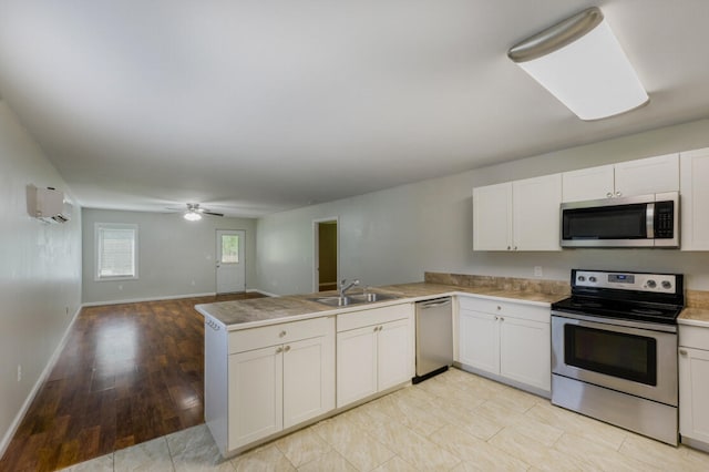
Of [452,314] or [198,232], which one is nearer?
[452,314]

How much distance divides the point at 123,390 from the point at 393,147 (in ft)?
11.6

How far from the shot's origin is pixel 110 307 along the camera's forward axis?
7.44 meters

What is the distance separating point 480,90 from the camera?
79.4 inches

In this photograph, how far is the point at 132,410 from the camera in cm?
271

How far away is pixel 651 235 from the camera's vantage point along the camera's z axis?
241 centimetres

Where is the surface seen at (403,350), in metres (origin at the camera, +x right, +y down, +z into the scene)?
(0.47, 1.09, 3.04)

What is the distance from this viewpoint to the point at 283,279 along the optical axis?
27.1ft

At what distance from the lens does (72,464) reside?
202cm

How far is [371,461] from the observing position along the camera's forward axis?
6.65ft

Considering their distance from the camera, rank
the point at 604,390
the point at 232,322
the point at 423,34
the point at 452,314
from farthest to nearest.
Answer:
the point at 452,314 > the point at 604,390 > the point at 232,322 > the point at 423,34

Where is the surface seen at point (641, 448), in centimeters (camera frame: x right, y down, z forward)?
(193, 143, 215)

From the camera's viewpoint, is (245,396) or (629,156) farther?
(629,156)

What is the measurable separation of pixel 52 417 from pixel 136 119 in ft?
8.26

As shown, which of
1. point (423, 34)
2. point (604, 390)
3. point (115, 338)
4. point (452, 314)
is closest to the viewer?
point (423, 34)

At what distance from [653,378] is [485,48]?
249 centimetres

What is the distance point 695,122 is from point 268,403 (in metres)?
3.86

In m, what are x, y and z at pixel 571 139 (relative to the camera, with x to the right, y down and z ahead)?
(1.97, -0.88, 2.91)

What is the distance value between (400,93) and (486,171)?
2.23m

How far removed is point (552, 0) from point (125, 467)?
3.34 m

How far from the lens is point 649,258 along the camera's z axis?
106 inches

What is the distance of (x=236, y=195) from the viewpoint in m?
5.75

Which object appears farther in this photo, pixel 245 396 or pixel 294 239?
pixel 294 239
